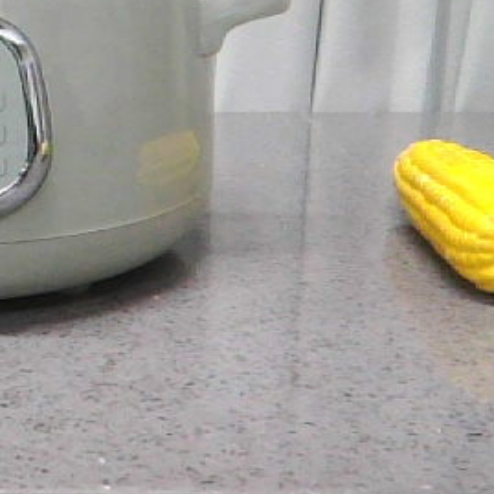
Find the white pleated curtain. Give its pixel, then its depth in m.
(379, 17), 0.813 m
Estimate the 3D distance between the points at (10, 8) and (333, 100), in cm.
58.3
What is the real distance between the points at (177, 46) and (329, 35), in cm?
50.9
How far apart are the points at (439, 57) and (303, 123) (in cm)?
14.3
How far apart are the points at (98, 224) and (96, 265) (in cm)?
1.8
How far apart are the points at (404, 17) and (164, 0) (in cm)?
55.7
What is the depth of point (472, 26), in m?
0.810
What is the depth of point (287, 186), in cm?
85.3
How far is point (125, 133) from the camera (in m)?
0.347
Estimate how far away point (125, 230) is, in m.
0.361
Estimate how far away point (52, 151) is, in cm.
33.2
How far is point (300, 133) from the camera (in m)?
0.836
